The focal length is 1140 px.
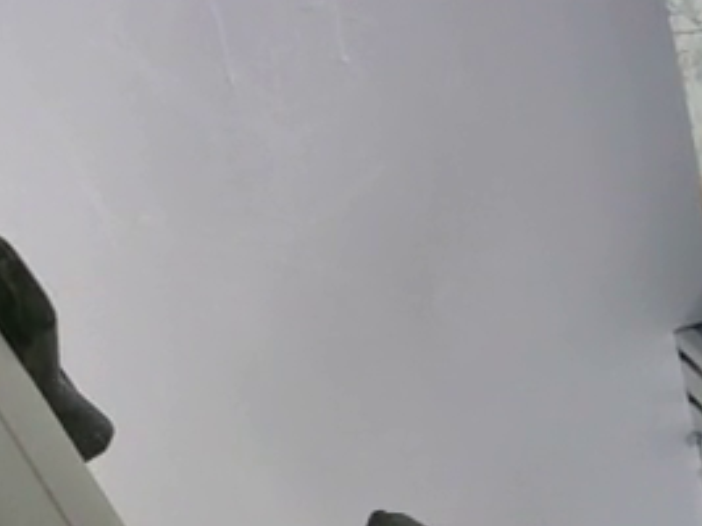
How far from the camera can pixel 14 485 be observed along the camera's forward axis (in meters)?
0.117

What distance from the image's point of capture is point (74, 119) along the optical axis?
26.88 inches

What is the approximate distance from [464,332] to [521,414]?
68 mm

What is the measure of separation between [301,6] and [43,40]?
15.1cm

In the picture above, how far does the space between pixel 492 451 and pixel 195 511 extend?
0.199 meters

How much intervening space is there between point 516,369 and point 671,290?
0.102 metres

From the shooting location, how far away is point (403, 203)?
712 mm

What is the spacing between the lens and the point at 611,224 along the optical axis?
725 millimetres

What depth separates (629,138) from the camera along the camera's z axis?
711mm

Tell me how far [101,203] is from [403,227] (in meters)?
0.185

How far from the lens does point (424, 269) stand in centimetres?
72.4

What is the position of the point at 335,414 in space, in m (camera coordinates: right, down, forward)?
(-0.012, 0.099, 0.745)

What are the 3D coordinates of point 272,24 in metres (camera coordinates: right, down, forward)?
(-0.048, -0.136, 0.678)

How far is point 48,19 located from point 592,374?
1.311 feet

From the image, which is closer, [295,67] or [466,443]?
[295,67]

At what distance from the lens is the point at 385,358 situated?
73.7cm

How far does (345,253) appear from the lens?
717mm

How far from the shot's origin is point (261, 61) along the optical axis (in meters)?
0.683

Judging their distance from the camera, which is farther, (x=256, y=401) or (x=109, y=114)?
(x=256, y=401)

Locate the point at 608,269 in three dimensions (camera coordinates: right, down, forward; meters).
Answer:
(0.151, 0.006, 0.732)
